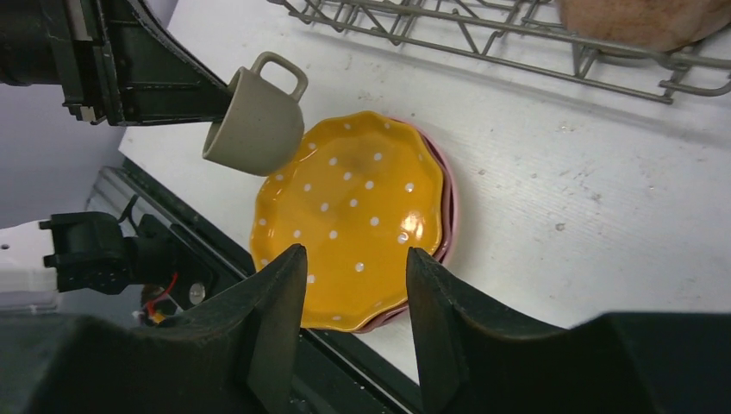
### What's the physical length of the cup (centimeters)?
around 8.4 centimeters

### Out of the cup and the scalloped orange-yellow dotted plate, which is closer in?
the cup

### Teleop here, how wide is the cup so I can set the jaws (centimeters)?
around 5.2 centimeters

